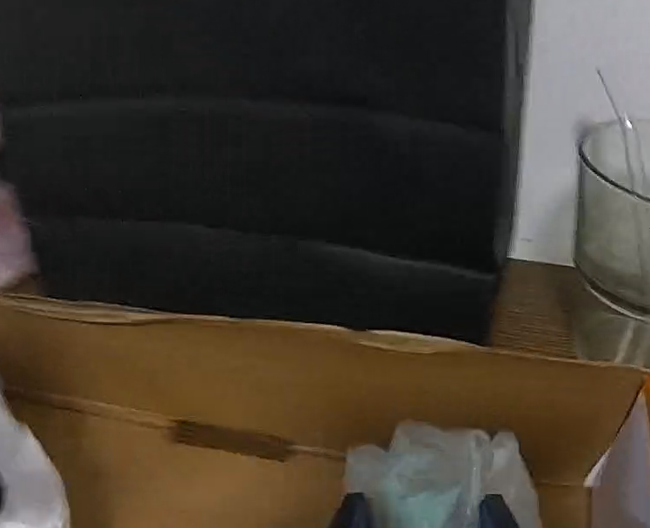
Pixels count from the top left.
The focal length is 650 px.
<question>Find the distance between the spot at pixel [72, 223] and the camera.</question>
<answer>Its depth is about 31.7 centimetres.</answer>
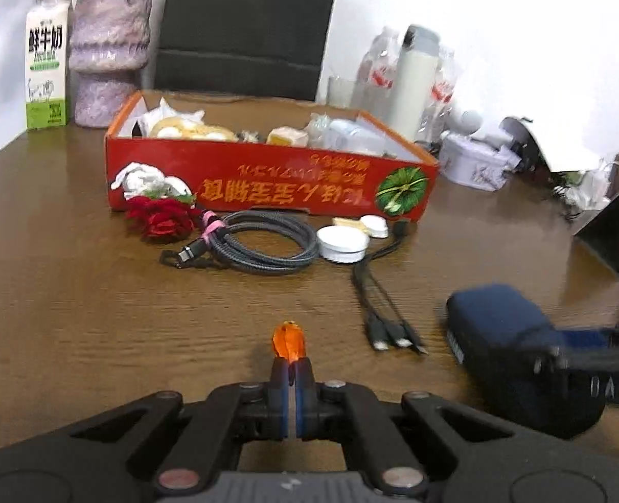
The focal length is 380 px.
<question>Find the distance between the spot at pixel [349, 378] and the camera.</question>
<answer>Its depth is about 20.9 centimetres.</answer>
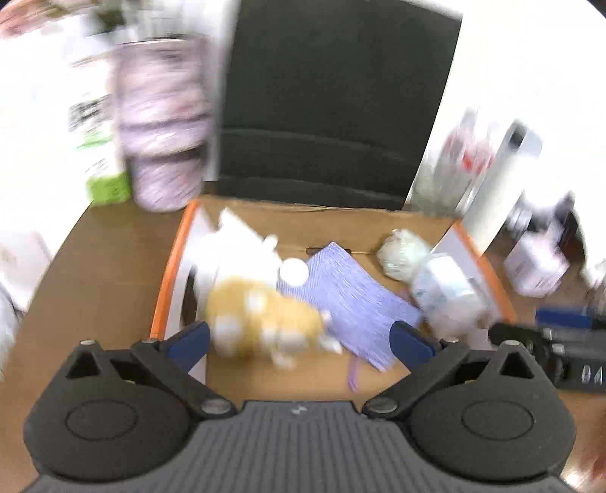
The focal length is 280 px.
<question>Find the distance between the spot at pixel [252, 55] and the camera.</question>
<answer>Its depth is about 24.2 centimetres.</answer>
